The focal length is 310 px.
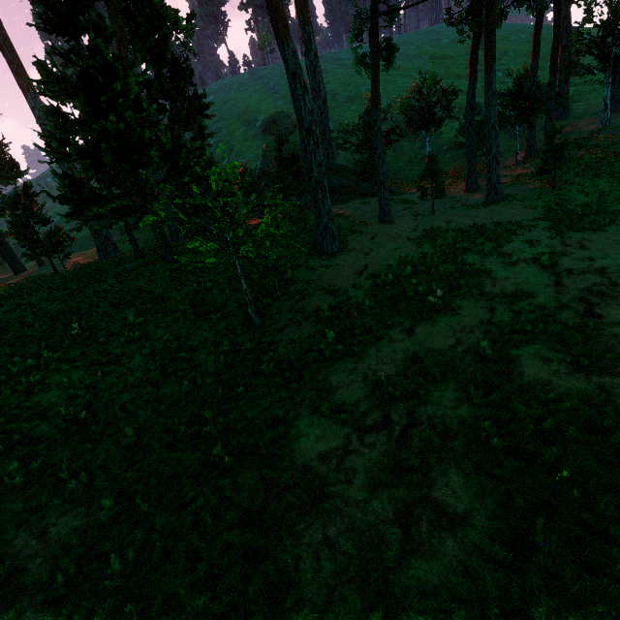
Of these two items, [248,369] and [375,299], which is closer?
[248,369]

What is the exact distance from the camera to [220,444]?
20.7 ft

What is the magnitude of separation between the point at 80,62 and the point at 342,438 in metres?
14.6

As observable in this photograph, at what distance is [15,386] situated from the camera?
32.4 feet

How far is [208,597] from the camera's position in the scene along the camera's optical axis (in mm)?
4066

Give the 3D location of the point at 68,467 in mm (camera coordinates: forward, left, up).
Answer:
(7258, 5659, -3686)

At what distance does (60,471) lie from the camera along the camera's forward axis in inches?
284

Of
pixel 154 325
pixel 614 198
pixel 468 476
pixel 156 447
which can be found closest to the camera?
pixel 468 476

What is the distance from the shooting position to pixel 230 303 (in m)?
12.9

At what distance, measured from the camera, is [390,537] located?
417 cm

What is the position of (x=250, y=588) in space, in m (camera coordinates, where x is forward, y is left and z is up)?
(4.05, 0.78, -3.64)

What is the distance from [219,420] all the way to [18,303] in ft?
50.9

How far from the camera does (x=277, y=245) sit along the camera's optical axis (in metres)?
16.9

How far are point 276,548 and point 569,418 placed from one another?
16.3 ft

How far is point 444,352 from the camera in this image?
7.68 meters

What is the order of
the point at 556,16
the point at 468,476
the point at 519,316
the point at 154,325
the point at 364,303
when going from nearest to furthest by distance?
the point at 468,476
the point at 519,316
the point at 364,303
the point at 154,325
the point at 556,16

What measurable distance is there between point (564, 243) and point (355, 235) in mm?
9417

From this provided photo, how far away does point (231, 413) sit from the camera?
7.71 m

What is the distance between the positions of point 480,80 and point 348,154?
96.7 ft

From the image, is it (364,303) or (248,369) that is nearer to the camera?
(248,369)

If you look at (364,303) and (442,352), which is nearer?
(442,352)

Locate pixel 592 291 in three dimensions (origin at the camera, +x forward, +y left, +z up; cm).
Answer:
(848, -772, 52)

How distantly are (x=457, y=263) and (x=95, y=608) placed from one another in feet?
45.6
